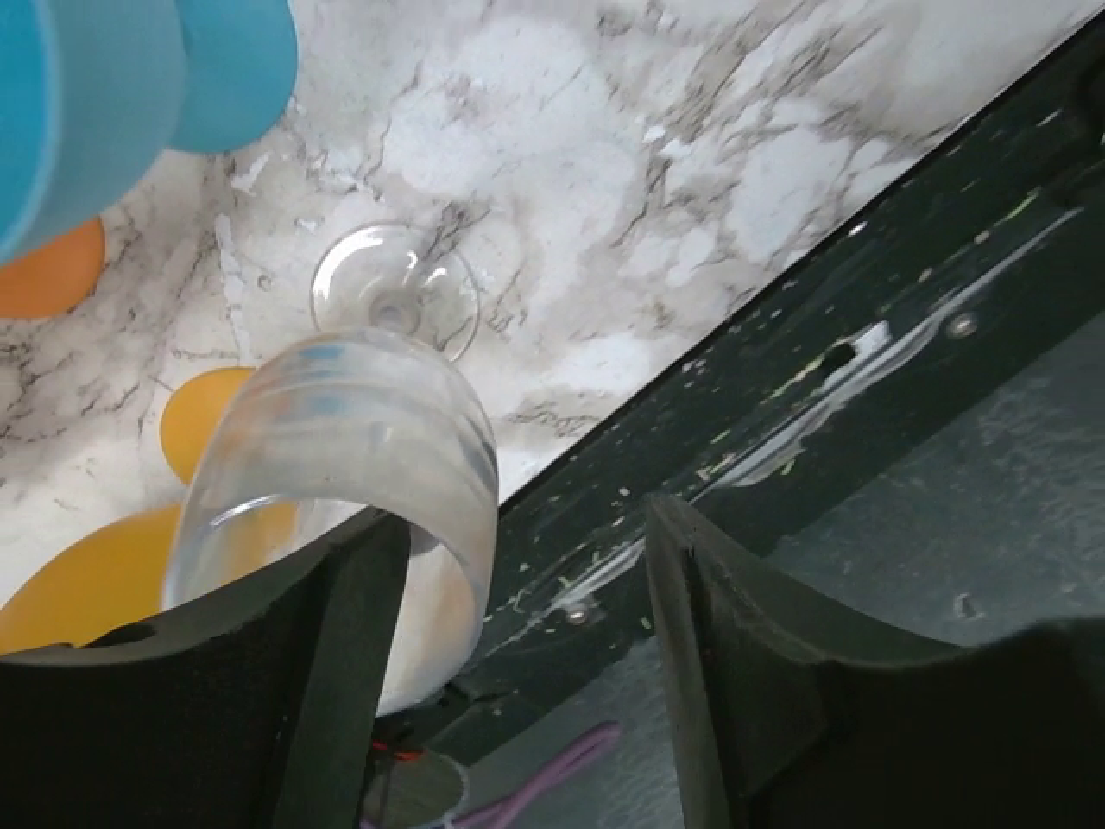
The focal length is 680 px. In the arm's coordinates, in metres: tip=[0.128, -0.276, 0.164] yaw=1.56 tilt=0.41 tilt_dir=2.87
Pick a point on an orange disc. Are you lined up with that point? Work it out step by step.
Orange disc: at (52, 277)
Where the gripper would land: (496, 300)
Error right in the picture ≈ -0.169 m
Error up in the picture ≈ 0.017 m
Picture right, in the arm's axes = (cos(yaw), sin(yaw)) = (cos(1.56), sin(1.56)) = (0.011, 1.000)
Picture up, in the arm's axes = (-sin(yaw), cos(yaw)) = (-1.000, 0.011)
Move = error right × picture right + error up × picture up = -0.169 × (0.011, 1.000) + 0.017 × (-1.000, 0.011) = (-0.019, -0.169) m
New position = tip + move = (0.128, -0.276) + (-0.019, -0.169) = (0.109, -0.445) m
Length of the move = √((-0.019)² + (-0.169)²) = 0.170 m
Lined up (within 0.02 m)? 0.170 ≥ 0.02, so no
